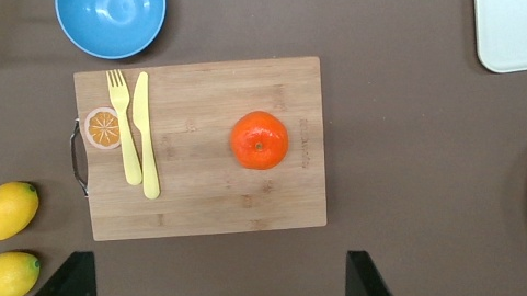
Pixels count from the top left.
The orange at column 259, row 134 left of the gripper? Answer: Nope
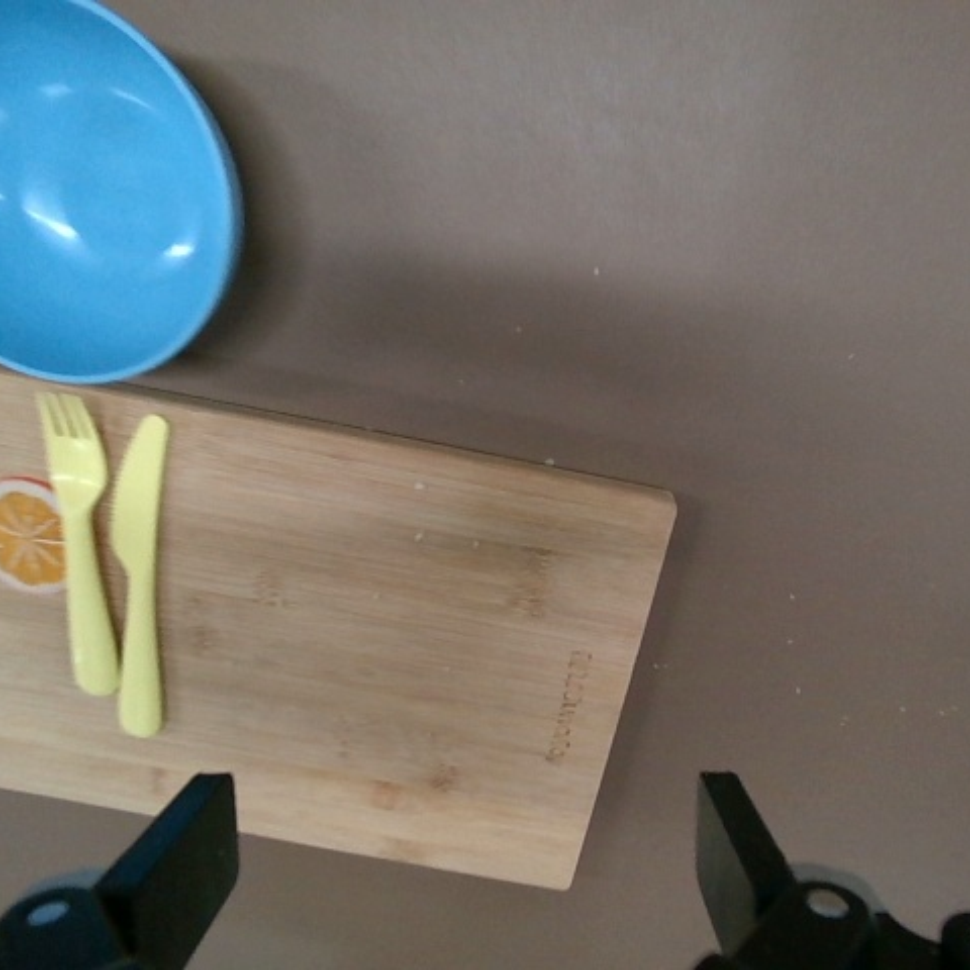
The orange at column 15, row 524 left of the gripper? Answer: Yep
